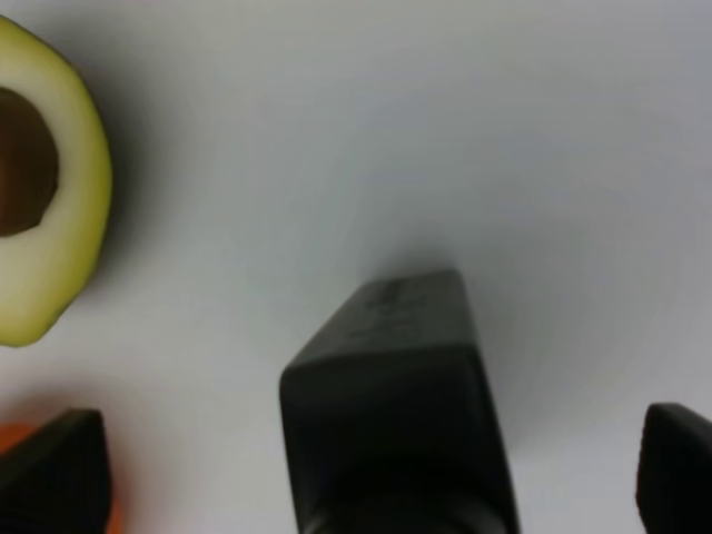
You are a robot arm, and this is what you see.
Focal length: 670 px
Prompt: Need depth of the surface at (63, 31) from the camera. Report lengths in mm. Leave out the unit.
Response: 211

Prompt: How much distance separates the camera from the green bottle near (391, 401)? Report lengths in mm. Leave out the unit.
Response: 101

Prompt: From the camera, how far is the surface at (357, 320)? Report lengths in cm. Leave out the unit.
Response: 14.0

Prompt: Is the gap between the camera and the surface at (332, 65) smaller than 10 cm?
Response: No

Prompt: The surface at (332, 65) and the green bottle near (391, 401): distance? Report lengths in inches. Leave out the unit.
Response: 5.2

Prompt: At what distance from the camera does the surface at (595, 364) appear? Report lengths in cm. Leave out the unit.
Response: 20.3

